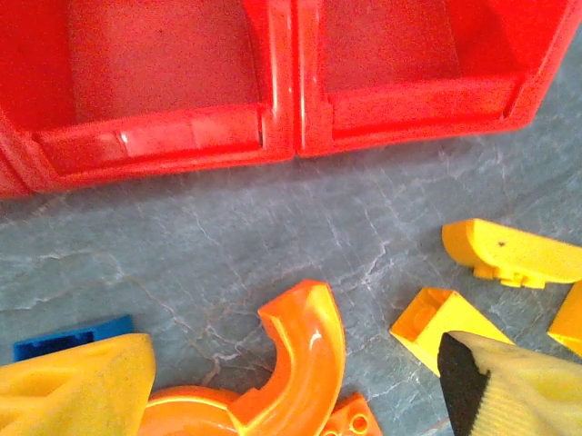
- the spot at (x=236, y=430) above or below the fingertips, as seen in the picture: Below.
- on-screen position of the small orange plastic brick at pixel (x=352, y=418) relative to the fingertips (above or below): Below.
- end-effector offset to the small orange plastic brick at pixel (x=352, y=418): Right: 3.0 cm, down: 8.8 cm and forward: 4.3 cm.
